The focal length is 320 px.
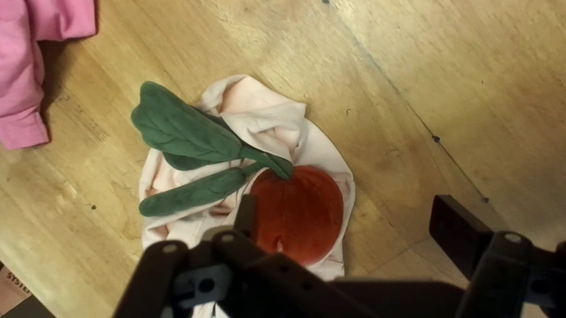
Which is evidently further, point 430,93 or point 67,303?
point 67,303

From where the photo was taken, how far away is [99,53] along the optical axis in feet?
0.99

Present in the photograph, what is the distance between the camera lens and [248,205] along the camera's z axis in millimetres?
142

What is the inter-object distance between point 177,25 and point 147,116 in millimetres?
112

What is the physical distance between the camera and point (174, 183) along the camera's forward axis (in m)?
0.30

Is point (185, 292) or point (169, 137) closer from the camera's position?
point (185, 292)

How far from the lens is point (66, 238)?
35.8cm

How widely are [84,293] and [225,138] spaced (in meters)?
0.29

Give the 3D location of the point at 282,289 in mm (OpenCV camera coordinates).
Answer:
(-1, 33, 83)

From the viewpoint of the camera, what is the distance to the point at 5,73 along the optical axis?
26.7 centimetres

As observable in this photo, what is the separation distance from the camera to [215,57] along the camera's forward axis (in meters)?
0.29

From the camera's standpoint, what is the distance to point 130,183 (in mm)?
329

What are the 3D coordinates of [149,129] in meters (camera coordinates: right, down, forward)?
(-0.094, -0.022, 0.227)

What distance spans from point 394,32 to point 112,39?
0.25 m

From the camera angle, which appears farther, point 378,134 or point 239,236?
point 378,134

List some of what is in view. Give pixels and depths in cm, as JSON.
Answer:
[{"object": "red toy", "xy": [300, 216], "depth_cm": 22.5}]

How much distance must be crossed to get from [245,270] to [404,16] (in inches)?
9.47

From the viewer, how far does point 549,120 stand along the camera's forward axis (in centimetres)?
25.4
